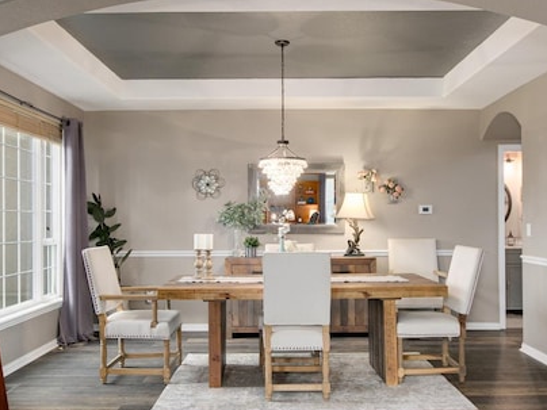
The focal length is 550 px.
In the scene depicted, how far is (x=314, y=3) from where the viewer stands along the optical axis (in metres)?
3.58

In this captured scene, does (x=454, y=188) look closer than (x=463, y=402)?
No

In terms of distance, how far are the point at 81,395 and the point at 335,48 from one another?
333 centimetres

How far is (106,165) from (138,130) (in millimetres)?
534

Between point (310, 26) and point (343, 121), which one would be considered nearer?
point (310, 26)

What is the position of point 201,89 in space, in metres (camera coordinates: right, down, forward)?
(-0.74, -1.18, 5.70)

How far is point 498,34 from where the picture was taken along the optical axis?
13.6ft

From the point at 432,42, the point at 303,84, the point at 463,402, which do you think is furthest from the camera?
the point at 303,84

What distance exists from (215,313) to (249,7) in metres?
2.13

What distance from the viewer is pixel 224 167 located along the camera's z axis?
616 centimetres

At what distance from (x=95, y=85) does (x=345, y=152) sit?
2.70 m

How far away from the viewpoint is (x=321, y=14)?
12.7 ft

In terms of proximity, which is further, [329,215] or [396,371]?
[329,215]

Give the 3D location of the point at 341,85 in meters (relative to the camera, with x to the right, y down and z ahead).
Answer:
(0.70, -1.22, 5.65)

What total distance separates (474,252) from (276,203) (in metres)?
2.51

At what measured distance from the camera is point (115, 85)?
551 cm

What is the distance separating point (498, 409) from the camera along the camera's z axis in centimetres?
343

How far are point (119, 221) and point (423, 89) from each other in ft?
11.7

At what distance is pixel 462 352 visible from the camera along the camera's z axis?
4.05m

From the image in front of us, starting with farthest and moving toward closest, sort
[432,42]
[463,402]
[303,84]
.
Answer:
1. [303,84]
2. [432,42]
3. [463,402]

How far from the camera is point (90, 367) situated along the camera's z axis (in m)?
4.48

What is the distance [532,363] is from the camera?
4.54 meters

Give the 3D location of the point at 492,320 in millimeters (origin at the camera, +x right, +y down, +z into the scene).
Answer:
(2417, 1272, 6020)
